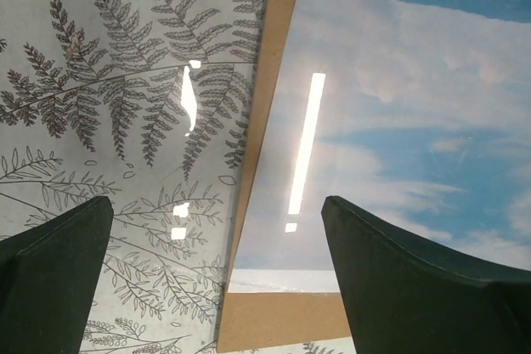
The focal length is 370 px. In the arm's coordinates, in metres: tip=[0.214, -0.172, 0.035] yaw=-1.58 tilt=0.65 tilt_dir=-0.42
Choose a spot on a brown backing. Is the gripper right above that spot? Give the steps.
Brown backing: at (268, 319)
Spot straight below the gripper: (204, 179)
Error right in the picture ≈ 0.036 m
Error up in the picture ≈ -0.087 m
Picture right, in the arm's axes = (cos(yaw), sin(yaw)) = (cos(-1.58), sin(-1.58)) = (-0.009, -1.000)
Picture up, in the arm's axes = (-sin(yaw), cos(yaw)) = (1.000, -0.009)
Move = error right * picture right + error up * picture up = 0.036 * (-0.009, -1.000) + (-0.087) * (1.000, -0.009) = (-0.087, -0.035) m
Target = tip + move = (0.214, -0.172) + (-0.087, -0.035) = (0.127, -0.207) m
Length of the move = sqrt((-0.087)^2 + (-0.035)^2) = 0.094 m
Lined up (within 0.02 m)? 0.094 >= 0.02, so no
